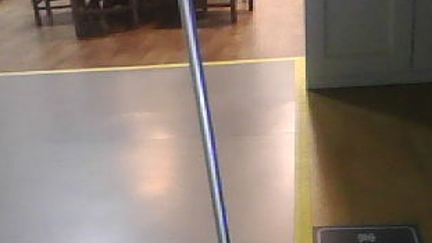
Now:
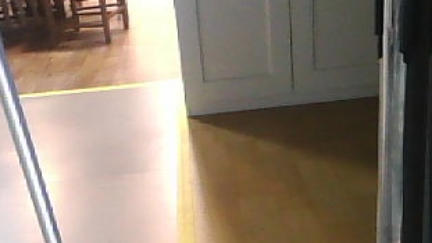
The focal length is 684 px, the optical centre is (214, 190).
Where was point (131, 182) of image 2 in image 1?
[253, 142]
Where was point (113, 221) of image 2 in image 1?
[236, 173]
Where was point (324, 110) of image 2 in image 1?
out of view
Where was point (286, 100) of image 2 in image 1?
[403, 79]
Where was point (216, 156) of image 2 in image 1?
[332, 124]
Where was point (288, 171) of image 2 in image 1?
[400, 140]
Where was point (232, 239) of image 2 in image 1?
[344, 193]
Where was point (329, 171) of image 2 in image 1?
out of view
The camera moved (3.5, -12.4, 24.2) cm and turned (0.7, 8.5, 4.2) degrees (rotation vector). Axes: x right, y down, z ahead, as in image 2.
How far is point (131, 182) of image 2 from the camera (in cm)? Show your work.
Same point in image 1: (253, 142)
Lens distortion: small
Without the rotation = (253, 142) rotated by (-0.7, -8.5, -4.2) degrees = (148, 151)
Disparity in y = 151 - 182 = -31 px
Pixels from centre = 151 - 190 = -39 px
Depth = (focal length · move down - pixels from centre · move ahead) / disparity = (684 · (-12.4) - (-39) · 24.2) / (-31) = (-8481.6 - (-943.8)) / (-31) = -7537.8 / (-31) = 243.2 cm
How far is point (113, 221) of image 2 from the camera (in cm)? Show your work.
Same point in image 1: (236, 173)
Lens distortion: small
Without the rotation = (236, 173) rotated by (-0.7, -8.5, -4.2) degrees = (133, 183)
Disparity in y = 183 - 221 = -38 px
Pixels from centre = 183 - 190 = -7 px
Depth = (focal length · move down - pixels from centre · move ahead) / disparity = (684 · (-12.4) - (-7) · 24.2) / (-38) = (-8481.6 - (-169.4)) / (-38) = -8312.2 / (-38) = 218.7 cm
